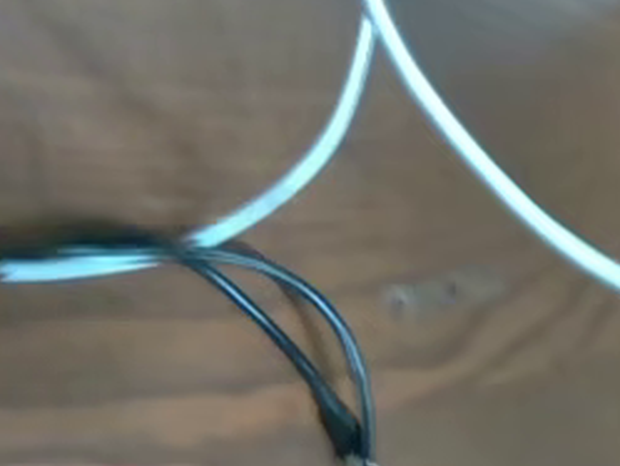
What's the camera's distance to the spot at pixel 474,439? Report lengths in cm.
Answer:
33.4
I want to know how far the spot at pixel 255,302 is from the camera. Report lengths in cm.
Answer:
28.6
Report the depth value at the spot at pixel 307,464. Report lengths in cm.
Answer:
27.6
